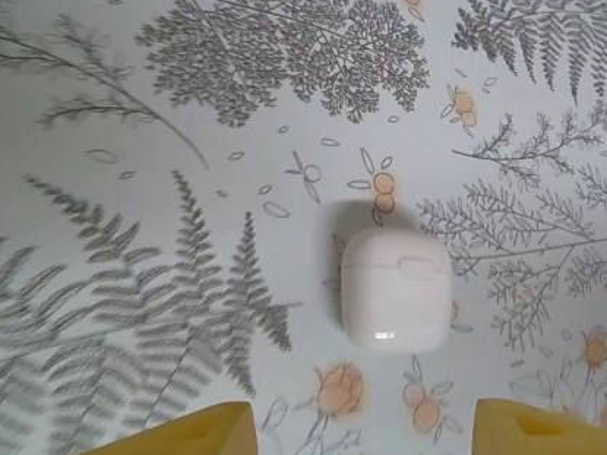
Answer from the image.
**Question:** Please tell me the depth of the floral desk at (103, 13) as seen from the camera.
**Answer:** 19.3 cm

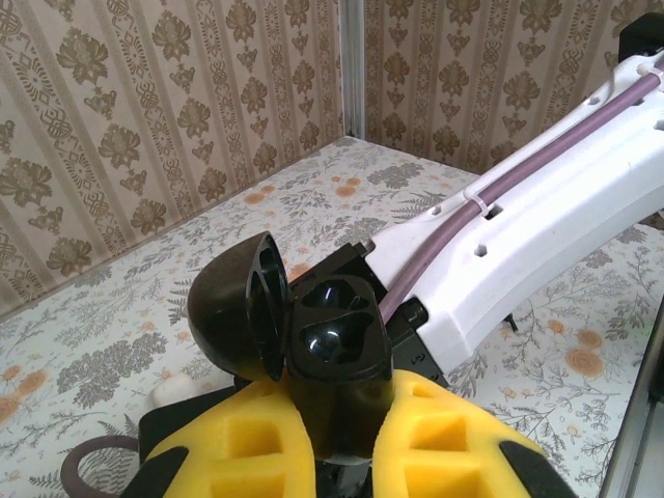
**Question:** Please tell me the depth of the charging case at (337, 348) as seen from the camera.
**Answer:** 8.5 cm

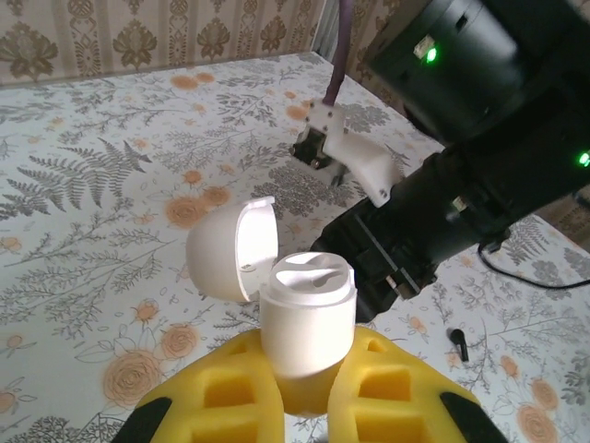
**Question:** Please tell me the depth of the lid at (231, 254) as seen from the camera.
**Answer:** 6.9 cm

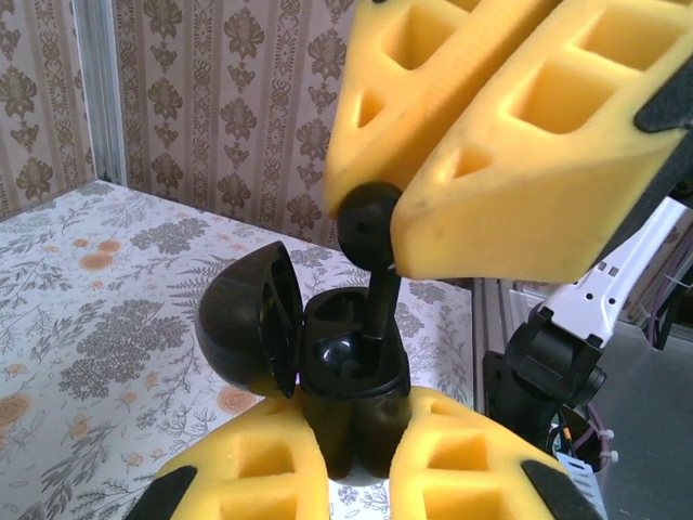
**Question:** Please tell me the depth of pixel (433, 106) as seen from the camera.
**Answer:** 6.8 cm

